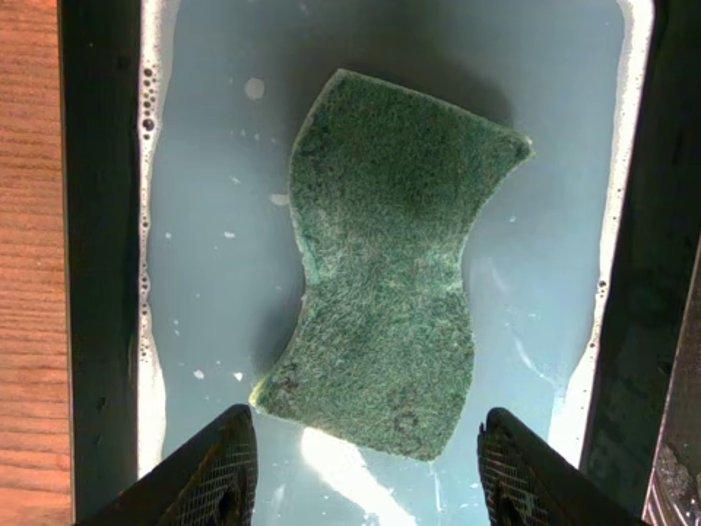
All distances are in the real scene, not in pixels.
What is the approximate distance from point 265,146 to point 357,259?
52 mm

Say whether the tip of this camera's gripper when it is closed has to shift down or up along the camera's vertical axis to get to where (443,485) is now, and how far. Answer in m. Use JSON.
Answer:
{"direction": "down", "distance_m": 0.057}

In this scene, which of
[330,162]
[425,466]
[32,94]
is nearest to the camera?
[330,162]

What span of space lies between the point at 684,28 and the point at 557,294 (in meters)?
0.097

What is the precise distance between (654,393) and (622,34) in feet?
0.406

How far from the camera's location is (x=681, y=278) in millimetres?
145

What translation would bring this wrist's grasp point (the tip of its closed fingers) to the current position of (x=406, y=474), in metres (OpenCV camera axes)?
(0.020, 0.051, 0.095)

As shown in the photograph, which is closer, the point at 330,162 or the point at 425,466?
the point at 330,162

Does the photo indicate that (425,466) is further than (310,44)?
Yes

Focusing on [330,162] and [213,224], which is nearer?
[330,162]

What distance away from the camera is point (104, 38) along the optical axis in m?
0.141

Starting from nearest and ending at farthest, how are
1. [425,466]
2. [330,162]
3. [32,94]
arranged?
[330,162], [32,94], [425,466]

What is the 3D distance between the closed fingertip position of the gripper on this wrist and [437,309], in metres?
0.069

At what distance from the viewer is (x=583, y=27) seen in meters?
0.160

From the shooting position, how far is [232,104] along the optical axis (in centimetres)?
16.3

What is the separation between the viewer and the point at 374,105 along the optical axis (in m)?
0.140

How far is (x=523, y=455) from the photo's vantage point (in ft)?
0.232

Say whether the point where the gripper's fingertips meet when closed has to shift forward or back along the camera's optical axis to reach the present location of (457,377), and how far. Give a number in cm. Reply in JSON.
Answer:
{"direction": "forward", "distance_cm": 6.3}

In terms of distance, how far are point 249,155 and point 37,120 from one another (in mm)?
74

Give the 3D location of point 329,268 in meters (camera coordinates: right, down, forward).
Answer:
(-0.007, 0.002, 0.154)

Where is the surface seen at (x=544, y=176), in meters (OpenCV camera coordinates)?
(0.070, -0.031, 0.169)

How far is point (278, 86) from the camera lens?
0.533ft

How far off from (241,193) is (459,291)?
83 millimetres

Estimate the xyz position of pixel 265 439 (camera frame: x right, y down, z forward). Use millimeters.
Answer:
(-33, 69, 186)

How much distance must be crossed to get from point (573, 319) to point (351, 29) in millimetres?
133

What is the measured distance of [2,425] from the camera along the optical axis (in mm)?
186

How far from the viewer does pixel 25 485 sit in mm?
191
